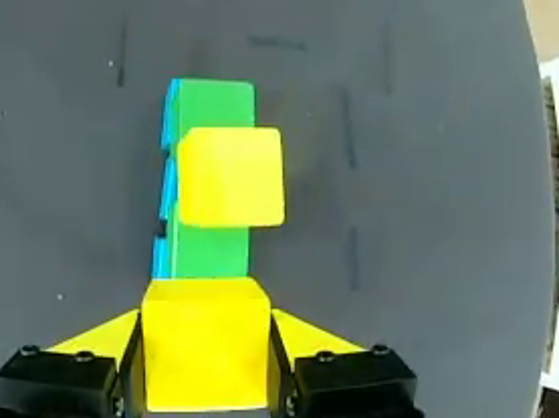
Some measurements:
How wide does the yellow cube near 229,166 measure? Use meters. 0.032m wide.
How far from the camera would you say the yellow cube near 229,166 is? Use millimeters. About 132mm.
